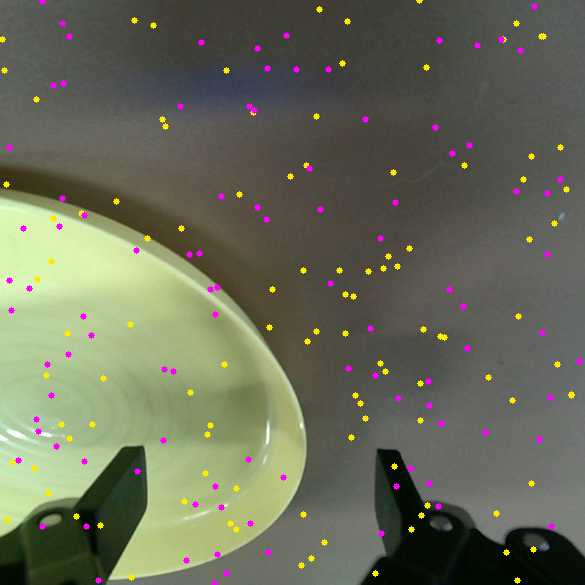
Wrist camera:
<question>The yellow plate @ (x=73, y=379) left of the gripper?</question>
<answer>yes</answer>
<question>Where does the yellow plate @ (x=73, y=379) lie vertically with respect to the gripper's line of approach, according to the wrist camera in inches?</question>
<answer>1.2 up</answer>
